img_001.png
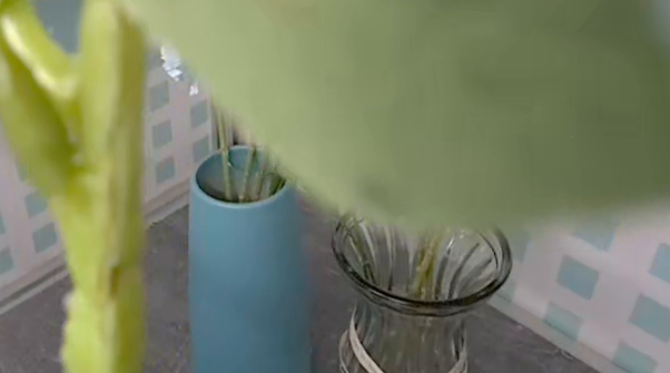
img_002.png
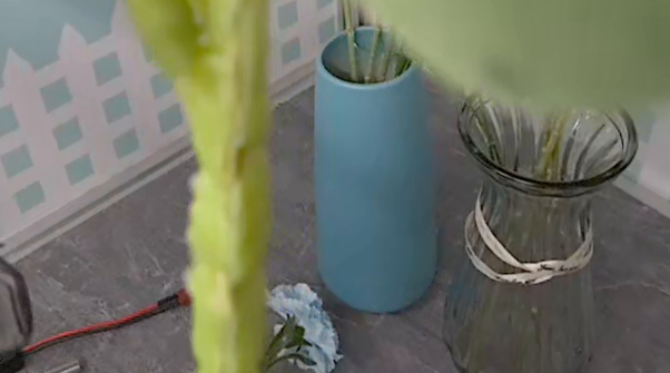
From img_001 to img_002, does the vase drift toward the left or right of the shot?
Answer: right
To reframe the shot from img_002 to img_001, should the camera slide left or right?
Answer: right
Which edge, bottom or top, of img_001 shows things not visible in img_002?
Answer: top
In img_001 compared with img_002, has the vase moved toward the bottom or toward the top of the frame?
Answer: toward the bottom
